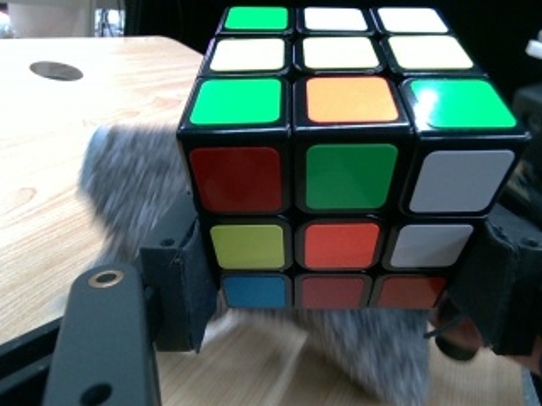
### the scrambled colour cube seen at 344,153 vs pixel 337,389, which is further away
Pixel 337,389.

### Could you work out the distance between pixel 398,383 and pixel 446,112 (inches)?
Around 7 in.

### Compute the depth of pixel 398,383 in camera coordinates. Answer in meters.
Around 0.19 m.

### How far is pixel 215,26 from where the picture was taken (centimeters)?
Around 144 cm.

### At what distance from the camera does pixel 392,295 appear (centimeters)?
Around 10 cm.

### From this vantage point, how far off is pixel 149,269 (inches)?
Around 3 in.

